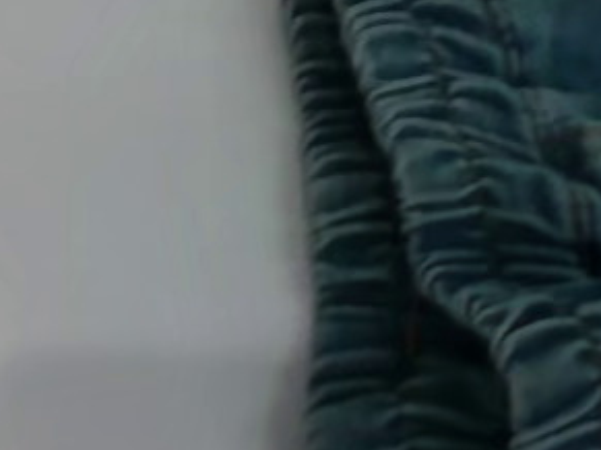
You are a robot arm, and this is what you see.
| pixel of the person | not visible |
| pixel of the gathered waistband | (496, 302) |
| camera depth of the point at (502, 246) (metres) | 0.267 |
